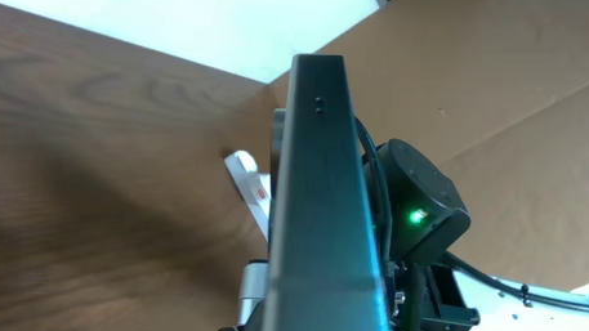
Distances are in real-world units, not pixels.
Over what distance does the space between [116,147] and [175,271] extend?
16.6cm

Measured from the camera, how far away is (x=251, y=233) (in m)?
0.692

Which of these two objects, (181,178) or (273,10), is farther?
(273,10)

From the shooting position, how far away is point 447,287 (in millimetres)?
303

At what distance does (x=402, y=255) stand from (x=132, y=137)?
42.1cm

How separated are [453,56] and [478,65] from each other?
0.204 ft

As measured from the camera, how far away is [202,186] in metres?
0.639

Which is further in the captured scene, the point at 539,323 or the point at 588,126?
the point at 588,126

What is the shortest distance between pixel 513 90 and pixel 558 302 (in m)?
0.714

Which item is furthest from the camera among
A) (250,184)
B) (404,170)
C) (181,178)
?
(250,184)

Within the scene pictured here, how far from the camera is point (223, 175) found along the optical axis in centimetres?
71.0

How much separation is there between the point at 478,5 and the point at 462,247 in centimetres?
56.1

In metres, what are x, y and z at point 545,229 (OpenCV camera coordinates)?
(0.563, 0.144, 0.896)

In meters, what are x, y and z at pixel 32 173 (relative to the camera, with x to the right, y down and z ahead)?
(-0.242, 0.008, 0.401)

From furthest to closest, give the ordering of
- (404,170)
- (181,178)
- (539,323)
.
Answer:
(181,178)
(539,323)
(404,170)

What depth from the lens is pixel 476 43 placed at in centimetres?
93.9

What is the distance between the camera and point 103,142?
0.504m

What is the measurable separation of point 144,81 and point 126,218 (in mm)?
258

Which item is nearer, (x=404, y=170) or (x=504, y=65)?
(x=404, y=170)

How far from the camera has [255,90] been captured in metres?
1.061

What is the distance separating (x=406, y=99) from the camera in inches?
39.84

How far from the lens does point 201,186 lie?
0.635 metres

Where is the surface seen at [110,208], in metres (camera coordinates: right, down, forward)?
(-0.197, 0.046, 0.460)
